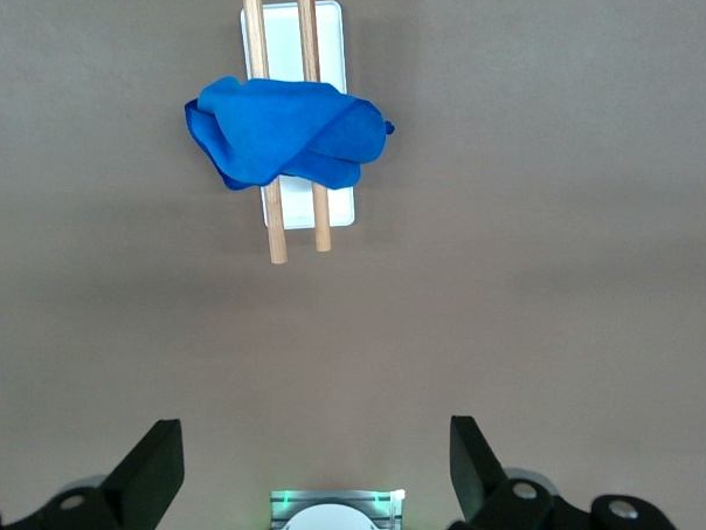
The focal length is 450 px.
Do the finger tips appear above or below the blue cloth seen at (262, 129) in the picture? Below
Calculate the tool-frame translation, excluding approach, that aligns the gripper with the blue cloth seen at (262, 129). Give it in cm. Left: 6cm, up: 15cm
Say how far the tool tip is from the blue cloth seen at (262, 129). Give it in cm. About 27cm
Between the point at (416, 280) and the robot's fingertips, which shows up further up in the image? The point at (416, 280)
